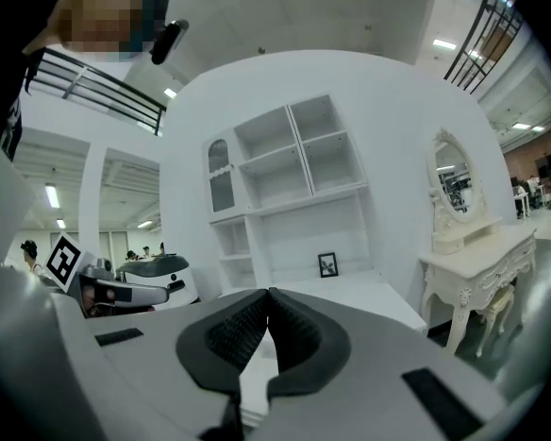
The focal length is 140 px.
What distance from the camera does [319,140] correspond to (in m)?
0.773

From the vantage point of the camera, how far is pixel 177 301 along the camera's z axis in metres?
0.914

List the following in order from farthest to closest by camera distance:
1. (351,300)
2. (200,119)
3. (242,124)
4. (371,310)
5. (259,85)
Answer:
(200,119) > (259,85) > (242,124) > (351,300) > (371,310)

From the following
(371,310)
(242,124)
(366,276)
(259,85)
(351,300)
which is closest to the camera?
(371,310)

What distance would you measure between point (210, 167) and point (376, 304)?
1284mm

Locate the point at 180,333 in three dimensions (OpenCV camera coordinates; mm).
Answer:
(-39, 48, 44)

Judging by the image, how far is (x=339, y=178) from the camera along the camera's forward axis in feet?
3.118

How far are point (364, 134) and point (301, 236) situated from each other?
88.3 centimetres

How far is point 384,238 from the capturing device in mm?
643

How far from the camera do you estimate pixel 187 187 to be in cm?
142.1

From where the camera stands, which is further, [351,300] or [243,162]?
[243,162]

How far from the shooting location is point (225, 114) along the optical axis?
129.3 centimetres

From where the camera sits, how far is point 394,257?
73.7 cm

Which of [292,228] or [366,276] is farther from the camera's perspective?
[292,228]

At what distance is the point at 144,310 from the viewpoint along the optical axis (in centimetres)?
14.1

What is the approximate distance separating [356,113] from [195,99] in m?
2.102

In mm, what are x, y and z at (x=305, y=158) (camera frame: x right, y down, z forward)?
(173, -356, 778)

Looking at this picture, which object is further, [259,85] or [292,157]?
[259,85]

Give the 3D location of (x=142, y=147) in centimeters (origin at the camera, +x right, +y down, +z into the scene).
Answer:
(-189.5, -105.3, 145.2)

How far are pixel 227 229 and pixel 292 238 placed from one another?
1.687 feet

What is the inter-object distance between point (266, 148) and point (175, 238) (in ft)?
4.617

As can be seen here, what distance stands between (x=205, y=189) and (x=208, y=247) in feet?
2.013

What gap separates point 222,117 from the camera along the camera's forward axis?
1307mm
